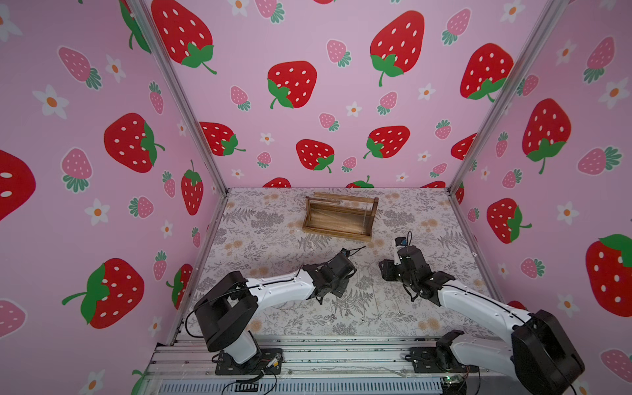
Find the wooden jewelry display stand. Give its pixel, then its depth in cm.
(327, 213), 113.6 cm
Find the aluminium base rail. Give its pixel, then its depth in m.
(293, 366), 0.751 m
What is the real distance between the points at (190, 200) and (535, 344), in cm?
111.3
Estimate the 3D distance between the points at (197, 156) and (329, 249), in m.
0.706
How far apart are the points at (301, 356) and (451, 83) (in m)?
1.094
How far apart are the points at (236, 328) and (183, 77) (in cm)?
86.7
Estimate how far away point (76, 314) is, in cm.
54.6
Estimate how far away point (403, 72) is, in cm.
85.4
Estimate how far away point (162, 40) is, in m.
0.769
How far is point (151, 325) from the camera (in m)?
0.762
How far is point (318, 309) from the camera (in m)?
0.860
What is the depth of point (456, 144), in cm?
107.9
